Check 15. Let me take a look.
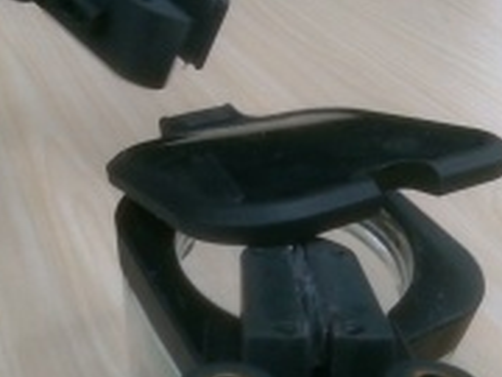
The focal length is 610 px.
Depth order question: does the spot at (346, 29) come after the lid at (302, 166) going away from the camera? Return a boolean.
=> true
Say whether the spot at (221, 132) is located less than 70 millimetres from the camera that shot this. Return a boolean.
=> false
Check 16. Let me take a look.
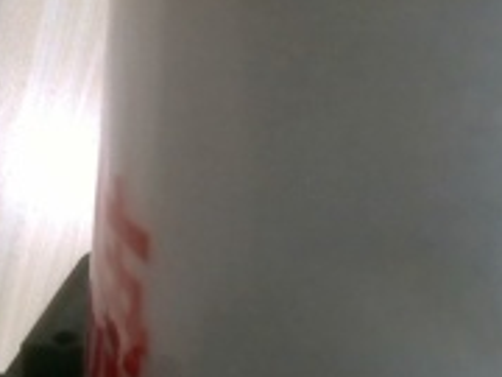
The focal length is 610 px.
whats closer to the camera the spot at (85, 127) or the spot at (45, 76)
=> spot at (45, 76)
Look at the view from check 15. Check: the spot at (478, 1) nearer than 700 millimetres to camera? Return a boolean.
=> true
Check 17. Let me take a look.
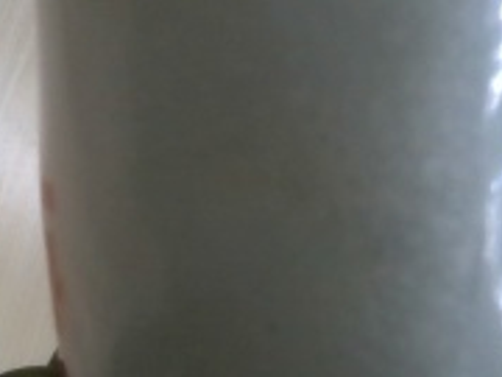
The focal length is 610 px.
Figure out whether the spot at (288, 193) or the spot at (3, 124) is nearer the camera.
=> spot at (288, 193)
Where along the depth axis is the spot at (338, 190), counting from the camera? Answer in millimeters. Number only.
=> 53
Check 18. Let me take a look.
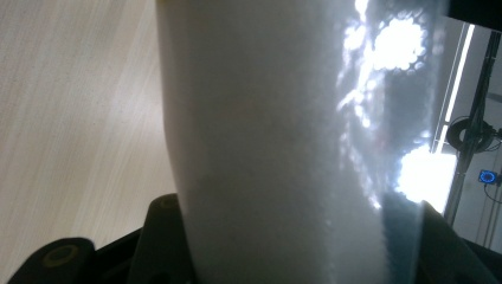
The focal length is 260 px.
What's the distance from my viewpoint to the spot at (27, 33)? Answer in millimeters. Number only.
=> 145
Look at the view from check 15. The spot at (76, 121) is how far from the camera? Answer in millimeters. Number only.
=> 335
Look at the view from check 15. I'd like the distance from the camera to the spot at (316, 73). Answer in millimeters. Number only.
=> 401
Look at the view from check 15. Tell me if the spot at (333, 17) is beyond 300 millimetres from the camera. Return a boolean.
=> true
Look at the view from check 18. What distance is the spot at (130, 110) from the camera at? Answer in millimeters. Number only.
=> 279
